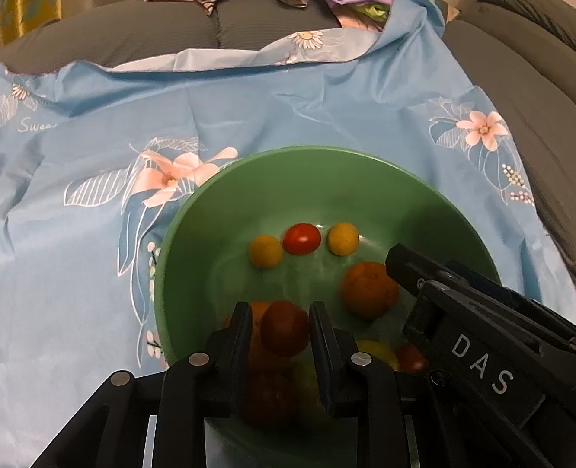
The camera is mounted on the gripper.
(1) Which of these is closer to the viewer: the point at (372,306) or the point at (377,353)?
Solution: the point at (377,353)
(2) Point to the green bowl, then give the depth in millimetres.
Solution: (423,199), 186 mm
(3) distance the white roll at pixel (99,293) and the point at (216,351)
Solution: no white roll in view
(4) hey which is further back, the point at (458,265) or the point at (335,81)
Solution: the point at (335,81)
(5) Point to a blue cloth, then give the depth in millimetres.
Solution: (68,246), 186 mm
(6) Can you tell me which is farther away, the dark red tomato at pixel (285,328) or the point at (122,365)?
Solution: the point at (122,365)
